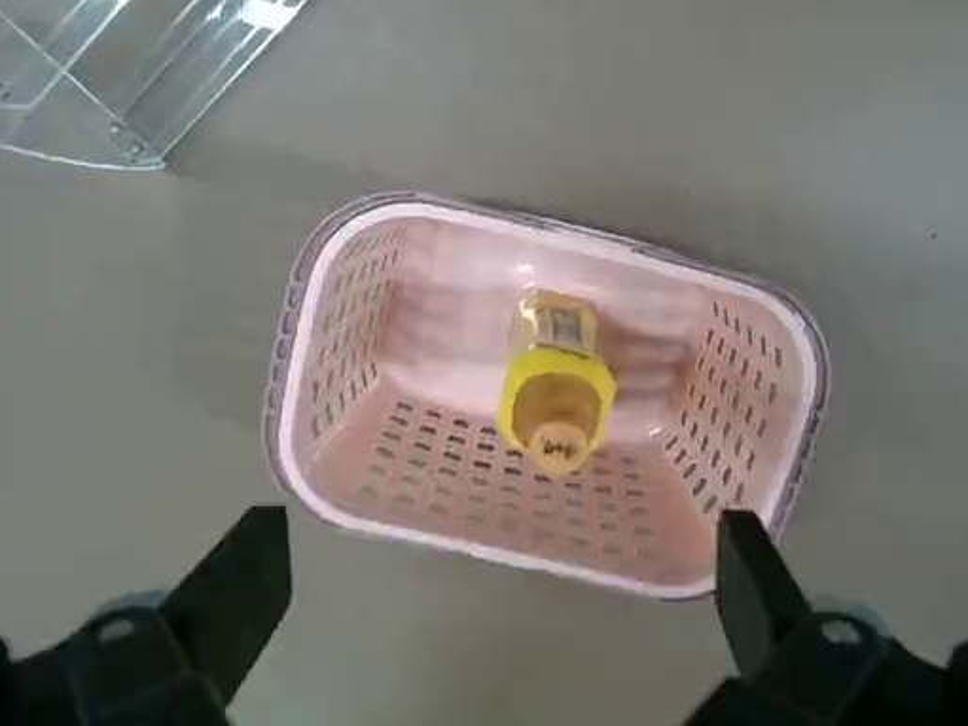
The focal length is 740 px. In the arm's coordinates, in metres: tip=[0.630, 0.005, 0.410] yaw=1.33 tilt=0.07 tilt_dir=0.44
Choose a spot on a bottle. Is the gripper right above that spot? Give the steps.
Bottle: at (557, 395)
Where the gripper would land: (522, 253)
Error right in the picture ≈ 0.018 m
Error up in the picture ≈ -0.049 m
Picture right, in the arm's axes = (cos(yaw), sin(yaw)) = (cos(1.33), sin(1.33)) = (0.238, 0.971)
Picture up, in the arm's axes = (-sin(yaw), cos(yaw)) = (-0.971, 0.238)
Move = error right * picture right + error up * picture up = 0.018 * (0.238, 0.971) + (-0.049) * (-0.971, 0.238) = (0.052, 0.006) m
Target = tip + move = (0.630, 0.005) + (0.052, 0.006) = (0.682, 0.011) m
Length of the move = sqrt(0.052^2 + 0.006^2) = 0.052 m
Lined up (within 0.02 m)? 0.052 >= 0.02, so no
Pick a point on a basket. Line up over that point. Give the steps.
Basket: at (334, 387)
Where the gripper would land: (522, 253)
Error right in the picture ≈ -0.119 m
Error up in the picture ≈ -0.068 m
Picture right, in the arm's axes = (cos(yaw), sin(yaw)) = (cos(1.33), sin(1.33)) = (0.238, 0.971)
Picture up, in the arm's axes = (-sin(yaw), cos(yaw)) = (-0.971, 0.238)
Move = error right * picture right + error up * picture up = -0.119 * (0.238, 0.971) + (-0.068) * (-0.971, 0.238) = (0.038, -0.132) m
Target = tip + move = (0.630, 0.005) + (0.038, -0.132) = (0.668, -0.127) m
Length of the move = sqrt(0.038^2 + (-0.132)^2) = 0.137 m
Lined up already (within 0.02 m)? 0.137 >= 0.02, so no
